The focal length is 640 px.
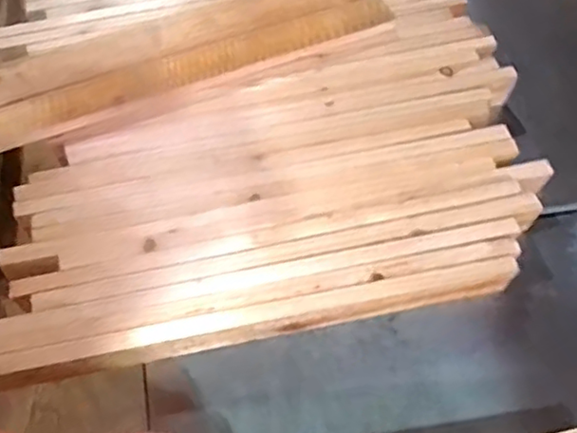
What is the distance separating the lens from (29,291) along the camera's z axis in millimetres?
581

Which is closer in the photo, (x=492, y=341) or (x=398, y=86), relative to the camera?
(x=492, y=341)

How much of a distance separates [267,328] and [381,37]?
373 mm

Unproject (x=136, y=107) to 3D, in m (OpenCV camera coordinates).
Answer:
(-0.165, -0.118, 0.683)

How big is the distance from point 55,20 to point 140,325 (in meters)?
0.403

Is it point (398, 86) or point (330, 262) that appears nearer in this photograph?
point (330, 262)

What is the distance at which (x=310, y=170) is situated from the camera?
663mm

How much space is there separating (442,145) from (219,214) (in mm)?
249

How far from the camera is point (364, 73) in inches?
28.68

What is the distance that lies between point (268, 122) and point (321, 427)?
0.317m

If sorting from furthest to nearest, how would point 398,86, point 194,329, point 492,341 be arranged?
point 398,86
point 492,341
point 194,329

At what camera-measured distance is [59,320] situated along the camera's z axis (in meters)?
0.567

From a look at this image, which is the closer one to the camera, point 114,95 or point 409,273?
point 409,273

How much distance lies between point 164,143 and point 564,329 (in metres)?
0.444

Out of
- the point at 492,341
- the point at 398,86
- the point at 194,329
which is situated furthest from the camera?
the point at 398,86

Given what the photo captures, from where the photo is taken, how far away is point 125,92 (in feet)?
2.242

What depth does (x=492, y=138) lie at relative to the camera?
27.28 inches

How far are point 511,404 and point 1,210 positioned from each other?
107.1cm

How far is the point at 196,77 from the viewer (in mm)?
701

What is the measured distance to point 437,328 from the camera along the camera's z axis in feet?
2.082

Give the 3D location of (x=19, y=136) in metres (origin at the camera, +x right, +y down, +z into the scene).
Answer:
(-0.281, -0.084, 0.650)

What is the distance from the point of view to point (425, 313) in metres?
0.640

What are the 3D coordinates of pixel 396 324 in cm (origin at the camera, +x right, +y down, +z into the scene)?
(10.6, 10.6, 63.4)
